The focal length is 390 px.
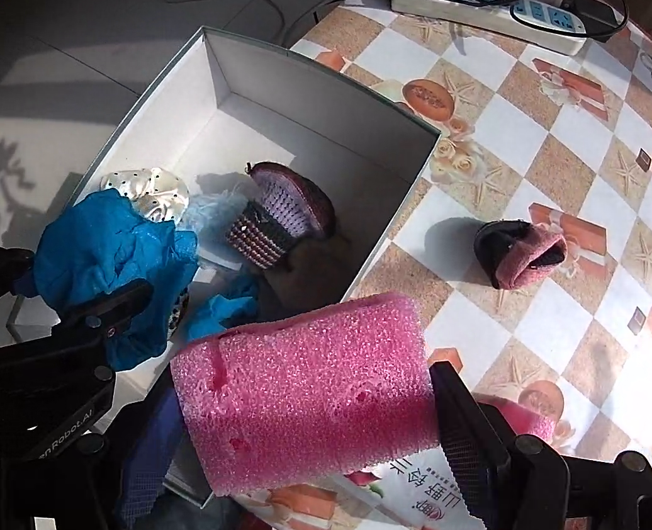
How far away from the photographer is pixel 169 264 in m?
0.185

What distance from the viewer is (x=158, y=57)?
0.992 m

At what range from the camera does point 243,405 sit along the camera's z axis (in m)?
0.095

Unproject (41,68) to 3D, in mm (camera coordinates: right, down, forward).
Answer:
(-1078, -755, 1046)

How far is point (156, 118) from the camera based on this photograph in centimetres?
26.9

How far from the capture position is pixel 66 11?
1087mm

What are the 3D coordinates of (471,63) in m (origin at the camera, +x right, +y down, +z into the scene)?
(0.149, -0.202, 0.336)

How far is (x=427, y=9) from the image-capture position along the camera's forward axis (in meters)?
0.335

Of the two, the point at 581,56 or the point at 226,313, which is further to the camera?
the point at 581,56

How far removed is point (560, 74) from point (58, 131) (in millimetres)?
1316

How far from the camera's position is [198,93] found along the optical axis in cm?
30.0

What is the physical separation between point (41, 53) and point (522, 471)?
1758 mm

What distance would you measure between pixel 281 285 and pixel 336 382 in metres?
0.185

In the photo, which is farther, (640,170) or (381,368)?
(640,170)

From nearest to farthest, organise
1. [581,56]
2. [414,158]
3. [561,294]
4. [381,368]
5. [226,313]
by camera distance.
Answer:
[381,368] → [226,313] → [414,158] → [561,294] → [581,56]

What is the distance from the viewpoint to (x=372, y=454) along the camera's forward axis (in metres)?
0.096

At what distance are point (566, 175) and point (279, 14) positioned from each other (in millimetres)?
1003

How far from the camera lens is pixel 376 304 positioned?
0.102 meters

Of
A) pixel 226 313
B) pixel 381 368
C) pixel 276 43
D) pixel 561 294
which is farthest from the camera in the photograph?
pixel 276 43

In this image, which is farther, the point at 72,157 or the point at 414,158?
the point at 72,157

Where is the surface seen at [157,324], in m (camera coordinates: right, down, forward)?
(-0.079, 0.028, 0.169)

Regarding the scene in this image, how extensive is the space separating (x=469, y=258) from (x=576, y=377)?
0.504ft

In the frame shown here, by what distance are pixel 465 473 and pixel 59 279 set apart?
6.69 inches
